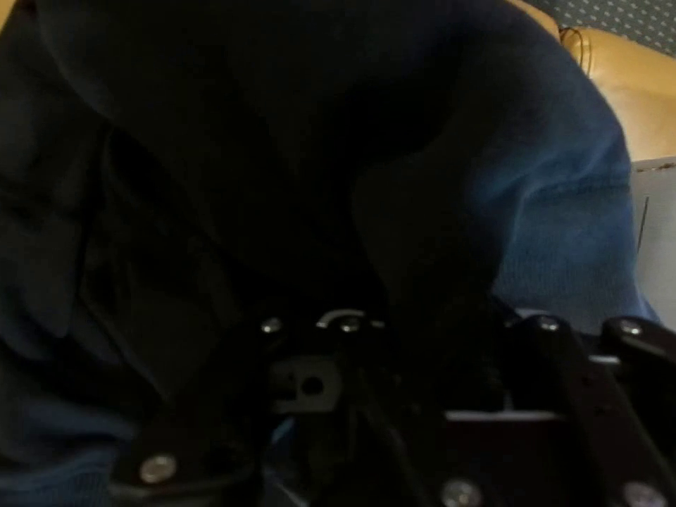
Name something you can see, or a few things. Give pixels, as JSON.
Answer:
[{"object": "jersey", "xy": [222, 155]}]

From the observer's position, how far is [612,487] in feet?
0.236

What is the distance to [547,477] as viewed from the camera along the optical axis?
0.272 feet

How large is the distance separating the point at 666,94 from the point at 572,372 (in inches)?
21.93

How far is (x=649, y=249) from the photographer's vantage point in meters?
0.342

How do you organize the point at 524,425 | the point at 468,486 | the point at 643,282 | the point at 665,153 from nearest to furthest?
1. the point at 468,486
2. the point at 524,425
3. the point at 643,282
4. the point at 665,153

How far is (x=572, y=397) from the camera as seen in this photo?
0.092 meters

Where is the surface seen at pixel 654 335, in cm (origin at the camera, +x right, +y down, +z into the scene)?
(7.4, 1.9, 12.2)

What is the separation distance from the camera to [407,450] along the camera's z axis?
0.079 meters

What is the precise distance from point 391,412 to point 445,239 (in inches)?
2.39

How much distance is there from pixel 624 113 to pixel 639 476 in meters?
0.535

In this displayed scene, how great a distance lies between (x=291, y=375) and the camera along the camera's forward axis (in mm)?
116

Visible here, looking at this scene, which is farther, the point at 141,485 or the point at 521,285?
the point at 521,285

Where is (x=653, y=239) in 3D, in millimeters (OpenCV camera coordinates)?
(207, -10, 341)

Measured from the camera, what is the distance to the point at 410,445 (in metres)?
0.080

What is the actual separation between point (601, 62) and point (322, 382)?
533mm

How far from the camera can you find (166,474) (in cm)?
8.2

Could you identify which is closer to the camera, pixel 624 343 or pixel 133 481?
pixel 133 481
